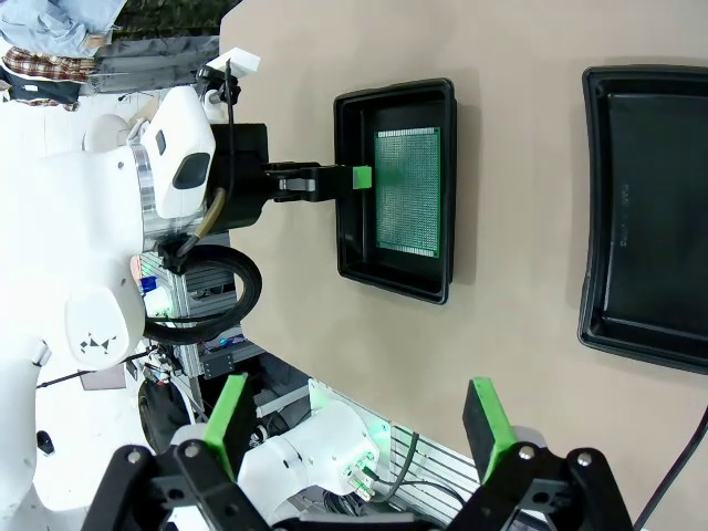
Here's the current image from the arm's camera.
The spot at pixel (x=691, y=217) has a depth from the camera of 0.193 m.
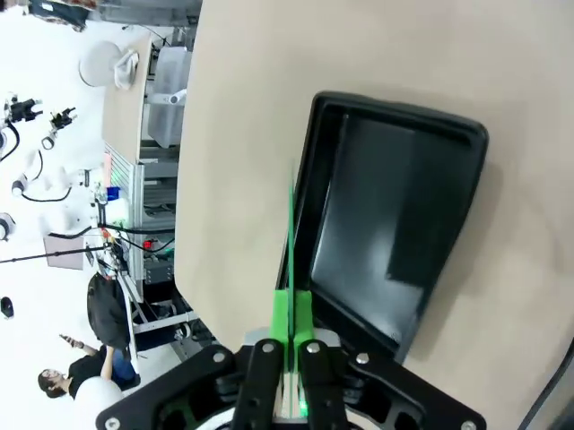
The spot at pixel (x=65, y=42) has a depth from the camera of 1.936 m.
